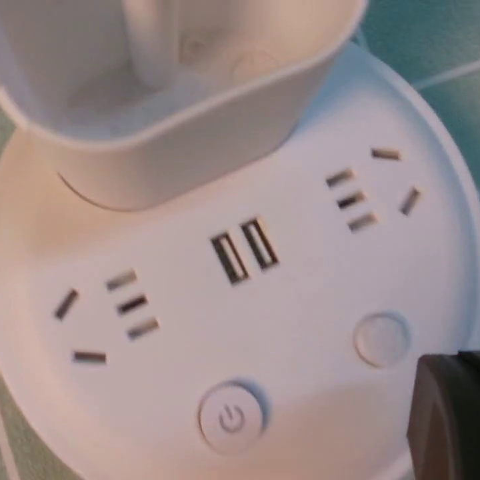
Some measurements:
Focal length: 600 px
straight-line distance the plain button @ (383, 341) to the power button @ (231, 417): 0.04 metres.
the power button @ (231, 417) depth estimate: 0.15 metres.
the plain button @ (383, 341) distance to camera: 0.15 metres.
